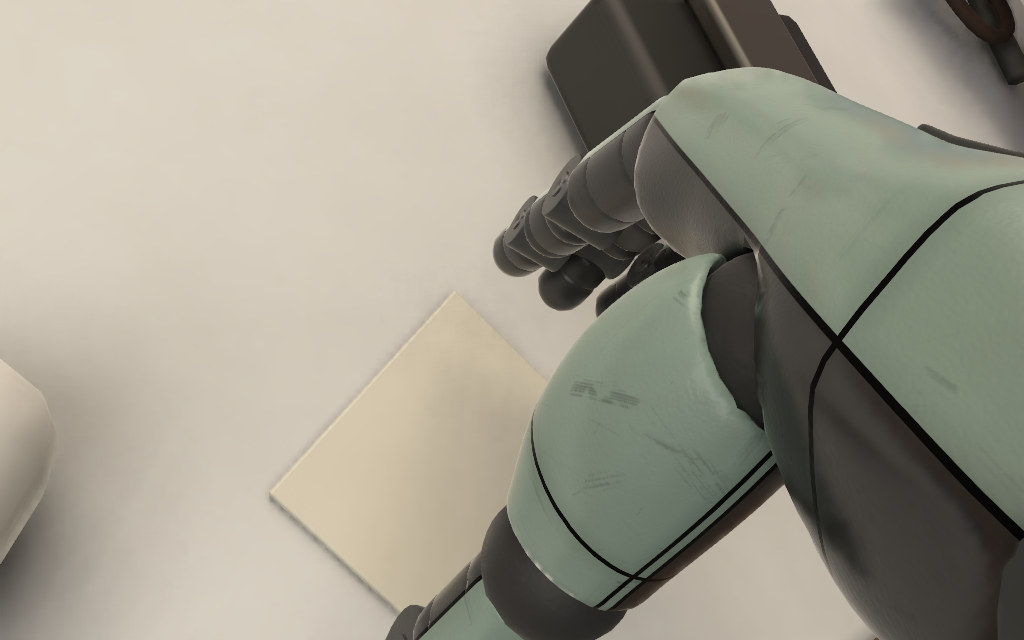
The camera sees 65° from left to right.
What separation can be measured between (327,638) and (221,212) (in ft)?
0.39

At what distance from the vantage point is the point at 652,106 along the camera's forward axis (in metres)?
0.15

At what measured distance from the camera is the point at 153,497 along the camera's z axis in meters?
0.19

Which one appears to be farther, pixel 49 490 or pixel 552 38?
pixel 552 38

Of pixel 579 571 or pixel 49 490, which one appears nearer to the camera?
pixel 579 571

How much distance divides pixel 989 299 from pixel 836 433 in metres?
0.02

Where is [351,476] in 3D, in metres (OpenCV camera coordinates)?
(-0.042, 0.041, 0.212)

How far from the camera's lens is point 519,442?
0.810 feet

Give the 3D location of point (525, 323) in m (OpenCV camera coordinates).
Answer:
(0.005, 0.001, 0.272)

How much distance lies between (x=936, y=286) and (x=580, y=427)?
4.3 cm

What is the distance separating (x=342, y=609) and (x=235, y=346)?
0.238 ft

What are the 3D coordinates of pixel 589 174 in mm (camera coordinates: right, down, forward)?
(16, -29, 163)

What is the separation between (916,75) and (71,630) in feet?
2.03

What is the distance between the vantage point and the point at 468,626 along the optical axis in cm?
11.6

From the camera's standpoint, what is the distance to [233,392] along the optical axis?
20.6cm

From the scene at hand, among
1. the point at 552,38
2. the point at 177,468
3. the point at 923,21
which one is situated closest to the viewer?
the point at 177,468

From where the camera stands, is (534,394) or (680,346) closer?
(680,346)

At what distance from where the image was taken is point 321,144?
0.843 feet

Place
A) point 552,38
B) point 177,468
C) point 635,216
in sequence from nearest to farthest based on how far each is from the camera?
point 635,216, point 177,468, point 552,38

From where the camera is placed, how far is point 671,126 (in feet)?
0.41

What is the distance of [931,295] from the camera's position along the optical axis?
0.07 meters

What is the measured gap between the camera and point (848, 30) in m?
0.55

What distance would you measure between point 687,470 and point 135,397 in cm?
15.0
